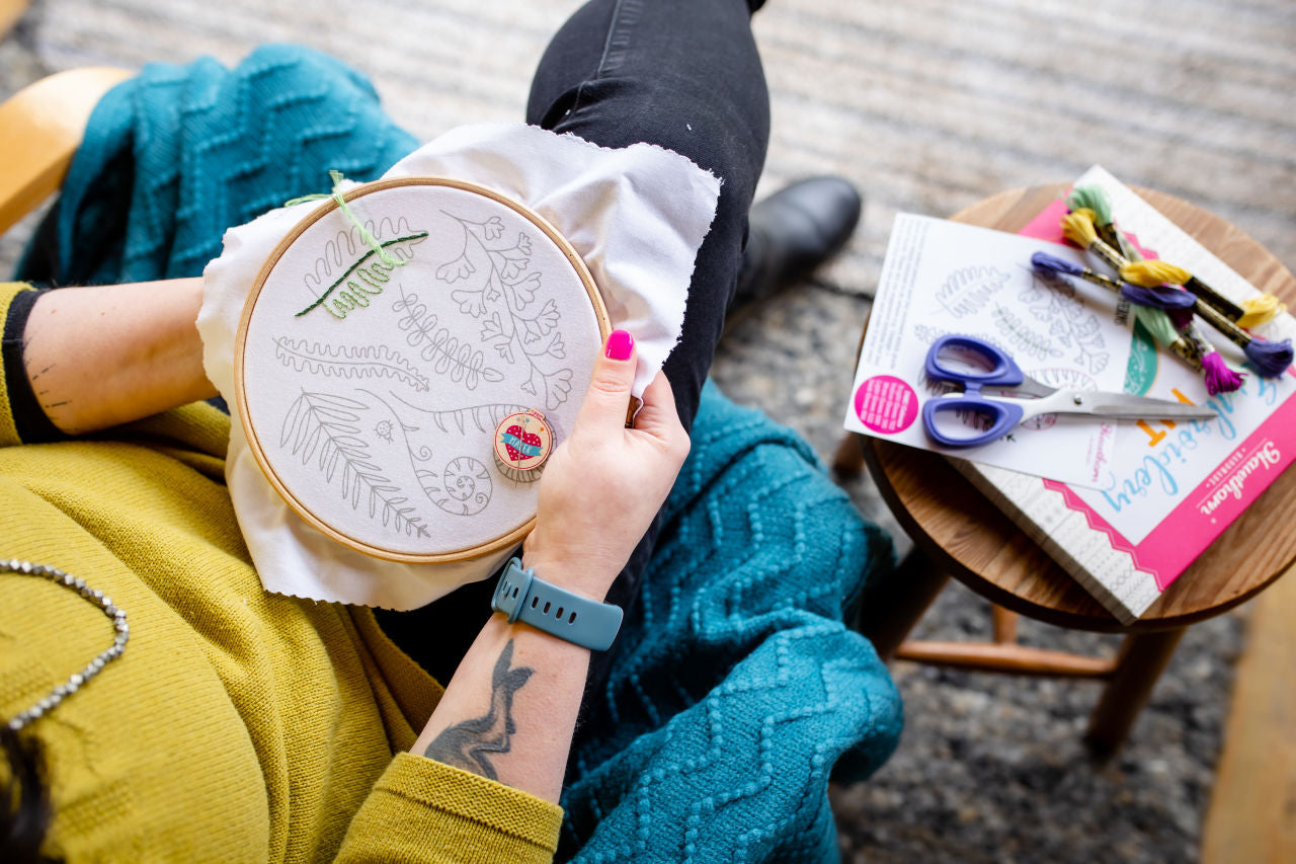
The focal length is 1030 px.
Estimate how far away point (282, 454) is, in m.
0.51
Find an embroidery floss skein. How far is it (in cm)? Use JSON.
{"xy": [1181, 299], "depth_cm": 59.1}
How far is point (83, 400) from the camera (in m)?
0.53
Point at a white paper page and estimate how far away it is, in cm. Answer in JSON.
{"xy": [1000, 317], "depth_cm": 61.2}
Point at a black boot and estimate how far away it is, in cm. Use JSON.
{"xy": [795, 235], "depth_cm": 93.0}
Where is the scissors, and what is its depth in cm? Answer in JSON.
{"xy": [1014, 406], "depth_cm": 57.9}
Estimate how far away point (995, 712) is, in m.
0.87
